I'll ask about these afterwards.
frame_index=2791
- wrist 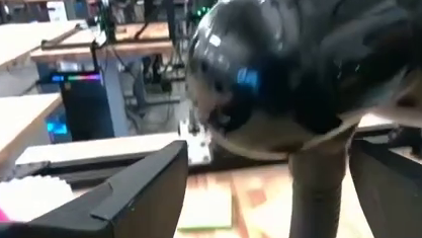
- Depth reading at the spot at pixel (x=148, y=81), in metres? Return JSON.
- {"value_m": 3.04}
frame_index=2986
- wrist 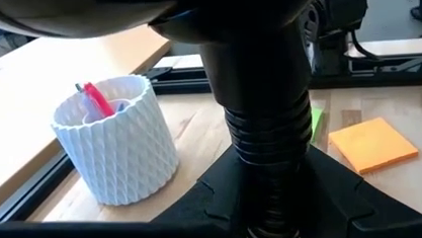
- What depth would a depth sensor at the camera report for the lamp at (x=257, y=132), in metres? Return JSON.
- {"value_m": 0.08}
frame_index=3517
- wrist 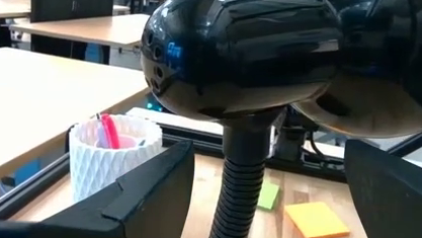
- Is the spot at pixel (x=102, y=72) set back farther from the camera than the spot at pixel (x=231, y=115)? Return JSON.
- {"value": true}
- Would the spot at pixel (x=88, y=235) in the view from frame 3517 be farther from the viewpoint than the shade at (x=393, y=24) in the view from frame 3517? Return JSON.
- {"value": false}
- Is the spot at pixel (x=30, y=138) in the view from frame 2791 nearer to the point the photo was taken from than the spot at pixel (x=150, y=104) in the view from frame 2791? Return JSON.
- {"value": true}
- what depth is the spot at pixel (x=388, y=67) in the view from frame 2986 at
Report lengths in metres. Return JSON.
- {"value_m": 0.48}
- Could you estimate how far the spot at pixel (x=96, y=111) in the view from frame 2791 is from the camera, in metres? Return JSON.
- {"value_m": 2.16}
